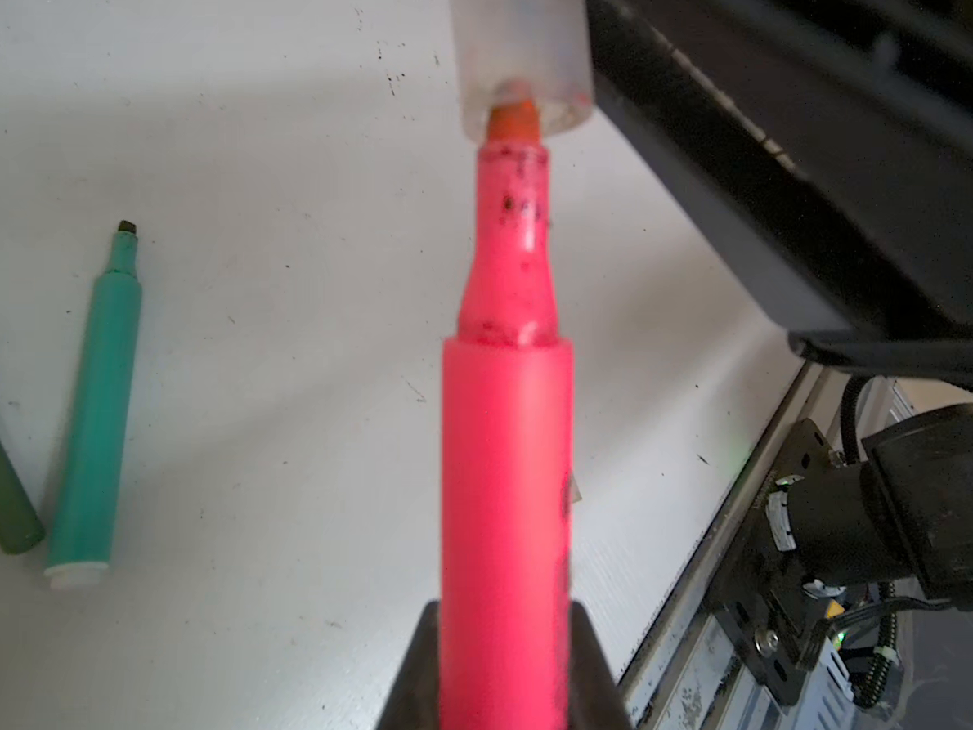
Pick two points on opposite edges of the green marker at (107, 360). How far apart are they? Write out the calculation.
Physical size: about 11.7 cm
Edge pixels: (74, 587), (128, 222)
Size in pixels = sqrt((128 - 74)^2 + (587 - 222)^2) = 369 px
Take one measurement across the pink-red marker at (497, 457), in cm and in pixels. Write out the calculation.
Physical size: about 1.4 cm
Edge pixels: (442, 457), (570, 458)
Size in pixels = sqrt((570 - 442)^2 + (458 - 457)^2) = 128 px
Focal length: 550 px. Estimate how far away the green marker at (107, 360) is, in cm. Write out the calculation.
Distance from the camera = focal length * physical size / size in pixels = 550 * 11.7 / 369 = 17.4 cm
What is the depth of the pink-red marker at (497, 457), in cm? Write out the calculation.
Distance from the camera = focal length * physical size / size in pixels = 550 * 1.4 / 128 = 6.0 cm
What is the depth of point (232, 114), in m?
0.263
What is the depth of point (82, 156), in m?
0.218
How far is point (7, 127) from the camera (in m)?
0.207
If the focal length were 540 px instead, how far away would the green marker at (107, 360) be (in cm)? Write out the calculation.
Distance from the camera = focal length * physical size / size in pixels = 540 * 11.7 / 369 = 17.1 cm
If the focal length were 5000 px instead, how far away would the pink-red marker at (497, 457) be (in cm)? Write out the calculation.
Distance from the camera = focal length * physical size / size in pixels = 5000 * 1.4 / 128 = 54.7 cm
